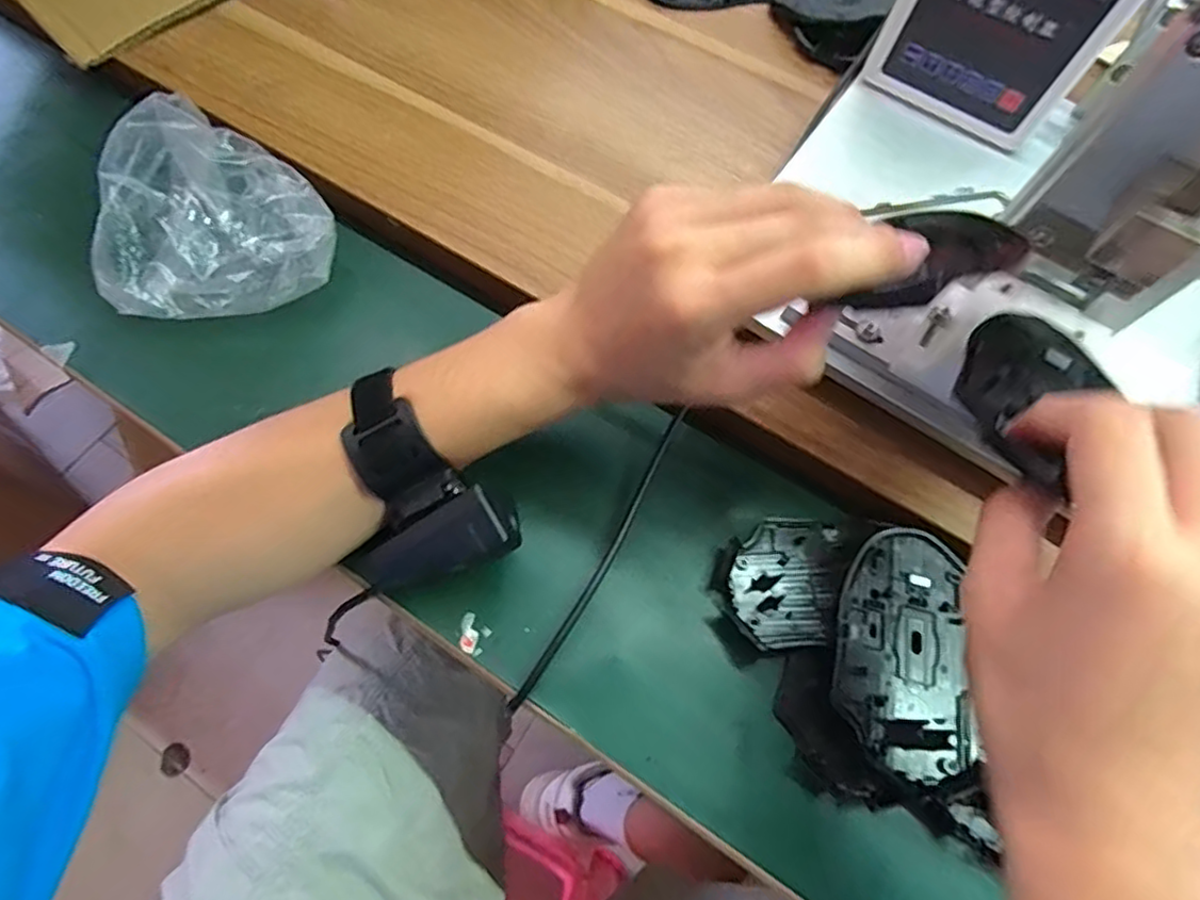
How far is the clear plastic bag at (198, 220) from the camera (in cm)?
38.0
